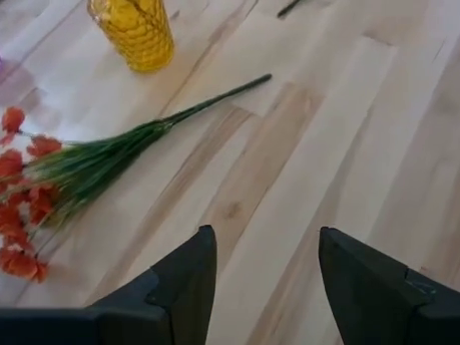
**Question:** Taking the top-left corner as the origin, which would have the minimum y pixel coordinate, the yellow vase at pixel (130, 19) or the red-orange flower at pixel (46, 144)?
**Answer:** the yellow vase

**Question:** If y coordinates were measured upward from the bottom edge of the photo, which of the yellow vase at pixel (130, 19) or the red-orange flower at pixel (46, 144) would have the larger y?
**Answer:** the yellow vase

**Question:** Suppose the yellow vase at pixel (130, 19) got nudged directly away from the red-orange flower at pixel (46, 144). Would it move to the left or right in the image?
**Answer:** right

**Question:** After mirroring the image top-to-bottom, on which side of the gripper, right or left, would the yellow vase at pixel (130, 19) sit?
**Answer:** left

